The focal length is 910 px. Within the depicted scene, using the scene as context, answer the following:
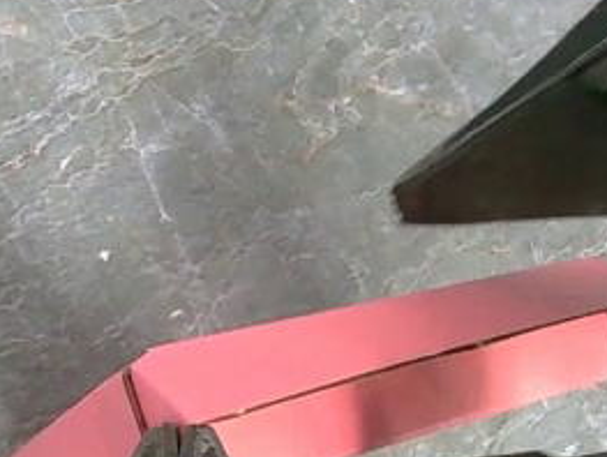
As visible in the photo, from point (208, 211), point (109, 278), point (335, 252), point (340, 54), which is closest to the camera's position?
point (109, 278)

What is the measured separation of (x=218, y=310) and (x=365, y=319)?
0.287ft

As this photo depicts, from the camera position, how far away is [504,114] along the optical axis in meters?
0.184

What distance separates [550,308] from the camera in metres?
0.202

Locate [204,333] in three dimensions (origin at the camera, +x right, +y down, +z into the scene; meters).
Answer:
(-0.028, 0.030, 0.255)

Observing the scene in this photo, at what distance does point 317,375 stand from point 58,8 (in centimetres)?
14.9

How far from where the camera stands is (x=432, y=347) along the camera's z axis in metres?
0.179

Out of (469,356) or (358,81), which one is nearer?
(469,356)

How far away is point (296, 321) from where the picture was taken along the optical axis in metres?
0.175

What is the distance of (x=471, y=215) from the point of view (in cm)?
21.1

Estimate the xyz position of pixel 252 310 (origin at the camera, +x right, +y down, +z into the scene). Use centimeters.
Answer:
(-1.5, 2.4, 26.7)

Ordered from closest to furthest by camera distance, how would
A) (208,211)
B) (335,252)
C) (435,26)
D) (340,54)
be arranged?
1. (208,211)
2. (335,252)
3. (340,54)
4. (435,26)

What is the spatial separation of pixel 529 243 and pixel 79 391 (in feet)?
0.612

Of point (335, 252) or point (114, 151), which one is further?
point (335, 252)

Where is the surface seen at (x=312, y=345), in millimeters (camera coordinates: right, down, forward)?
(2, 22, 169)

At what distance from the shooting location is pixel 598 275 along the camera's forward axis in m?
0.220

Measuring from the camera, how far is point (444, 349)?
0.586ft

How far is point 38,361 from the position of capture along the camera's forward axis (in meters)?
0.224

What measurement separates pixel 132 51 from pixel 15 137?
0.048 meters

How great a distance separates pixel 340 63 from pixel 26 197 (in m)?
0.125

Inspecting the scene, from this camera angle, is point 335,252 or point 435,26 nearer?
point 335,252

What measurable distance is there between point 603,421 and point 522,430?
1.70 inches

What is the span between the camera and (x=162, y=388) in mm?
148
